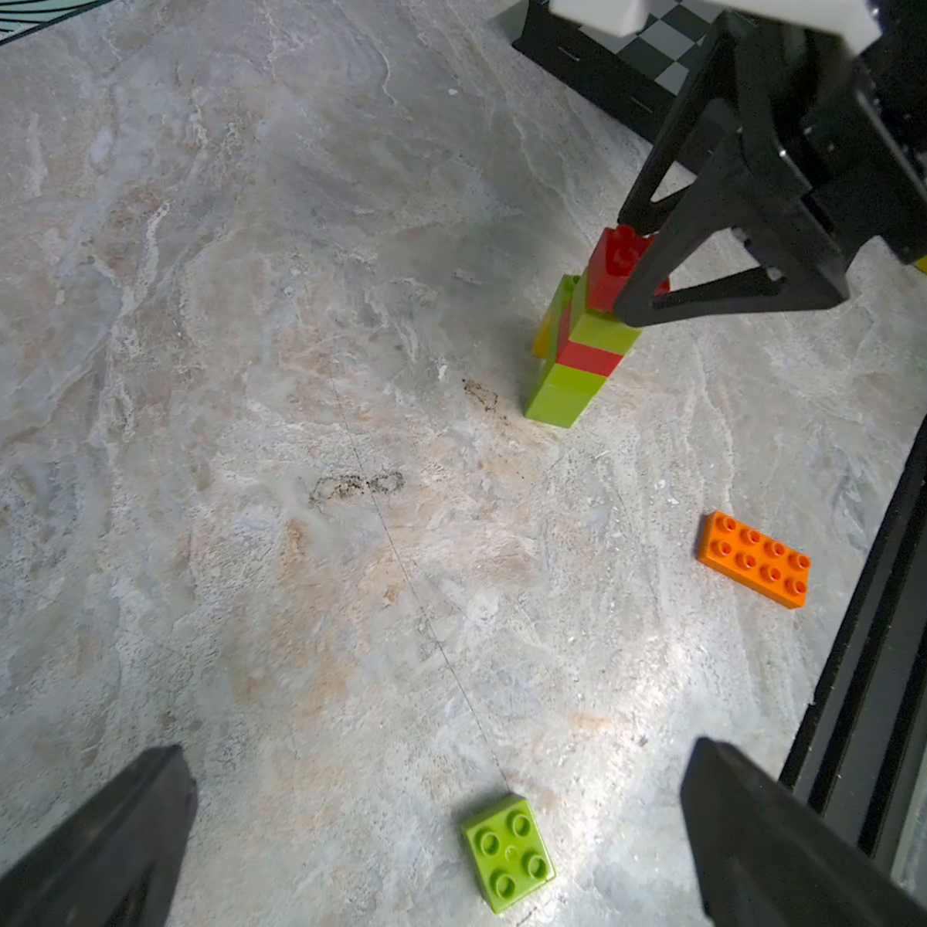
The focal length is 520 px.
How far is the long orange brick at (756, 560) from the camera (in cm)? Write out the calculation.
Actual size ≈ 7.1 cm
Edge pixels: (701, 532), (809, 588)
Apparent size = √((809 − 701)² + (588 − 532)²) = 122 px
Distance = focal length × actual size ÷ apparent size = 520 × 7.1 ÷ 122 = 30.3 cm
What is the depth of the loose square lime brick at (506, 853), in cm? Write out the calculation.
Actual size ≈ 3.3 cm
Edge pixels: (475, 866), (542, 840)
Apparent size = √((542 − 475)² + (866 − 840)²) = 72 px
Distance = focal length × actual size ÷ apparent size = 520 × 3.3 ÷ 72 = 23.8 cm
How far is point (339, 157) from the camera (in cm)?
40.7
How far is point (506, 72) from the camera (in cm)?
47.7
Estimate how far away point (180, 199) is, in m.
0.369
